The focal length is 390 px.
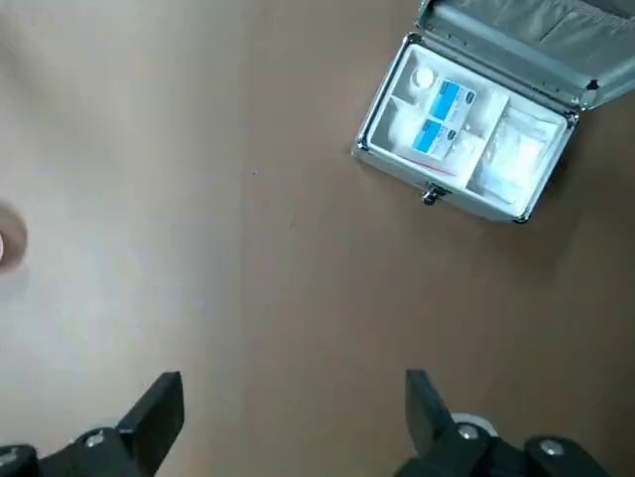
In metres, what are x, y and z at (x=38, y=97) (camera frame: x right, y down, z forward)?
(-0.442, -0.224, 0.600)

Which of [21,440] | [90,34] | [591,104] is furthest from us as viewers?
[21,440]

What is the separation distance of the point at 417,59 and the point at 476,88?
0.289 feet

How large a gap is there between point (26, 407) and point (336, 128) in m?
0.704

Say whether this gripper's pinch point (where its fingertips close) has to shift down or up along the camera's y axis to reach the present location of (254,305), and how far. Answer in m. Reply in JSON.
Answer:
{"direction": "down", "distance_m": 0.053}

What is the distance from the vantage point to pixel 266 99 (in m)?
0.601

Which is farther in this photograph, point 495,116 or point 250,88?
point 250,88

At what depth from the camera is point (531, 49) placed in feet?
1.552

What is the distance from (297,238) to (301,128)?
173 millimetres

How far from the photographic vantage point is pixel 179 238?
62.4 cm

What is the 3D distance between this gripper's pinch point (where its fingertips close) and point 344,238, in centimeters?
47.5

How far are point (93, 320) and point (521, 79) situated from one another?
2.432ft

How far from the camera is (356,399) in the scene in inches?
25.74

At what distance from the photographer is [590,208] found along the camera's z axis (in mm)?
619

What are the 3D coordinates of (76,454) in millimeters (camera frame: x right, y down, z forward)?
(-58, 51, 91)

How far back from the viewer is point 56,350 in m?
0.643

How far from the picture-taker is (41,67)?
0.595 m

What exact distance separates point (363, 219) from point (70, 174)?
0.476 metres

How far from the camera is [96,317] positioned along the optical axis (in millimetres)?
637

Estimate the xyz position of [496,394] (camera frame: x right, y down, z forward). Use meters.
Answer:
(0.304, 0.263, 0.653)

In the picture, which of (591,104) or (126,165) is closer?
(591,104)

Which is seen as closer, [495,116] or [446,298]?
[495,116]

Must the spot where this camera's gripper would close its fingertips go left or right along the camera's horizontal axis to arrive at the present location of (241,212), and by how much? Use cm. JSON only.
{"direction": "left", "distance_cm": 11.6}

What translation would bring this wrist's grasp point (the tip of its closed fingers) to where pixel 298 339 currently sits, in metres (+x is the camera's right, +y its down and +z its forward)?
(-0.026, 0.111, 0.487)

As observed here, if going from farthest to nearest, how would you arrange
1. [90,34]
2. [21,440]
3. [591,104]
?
[21,440] → [90,34] → [591,104]

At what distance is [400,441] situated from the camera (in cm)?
66.2

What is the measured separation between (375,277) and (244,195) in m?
0.251
